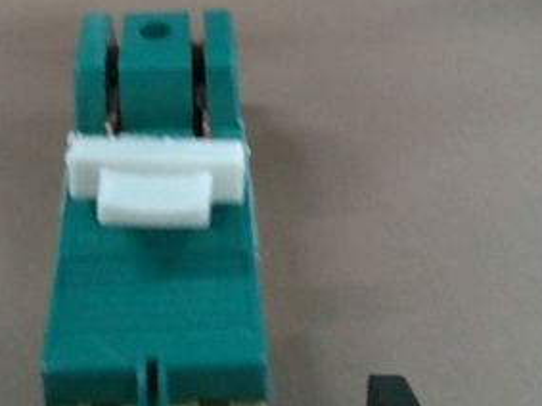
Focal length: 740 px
What's the depth to point (x=52, y=313) in inches? Format: JSON
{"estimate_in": 5.8}
Is point (x=85, y=200) set back farther from the camera than point (x=318, y=129)? Format: JSON
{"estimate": false}
How far from the camera would you say point (x=359, y=140) is in inches? Format: JSON
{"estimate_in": 9.3}
Using depth, how far is point (x=288, y=4) from point (x=500, y=169) in inches? Format: JSON
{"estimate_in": 4.5}
Straight-line distance, point (x=207, y=77) to point (x=359, y=140) in inches? Format: JSON
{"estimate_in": 2.7}
Give me the direct distance from point (x=85, y=200) to point (x=318, y=129). I need it in inches. Format: JSON
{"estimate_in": 3.7}
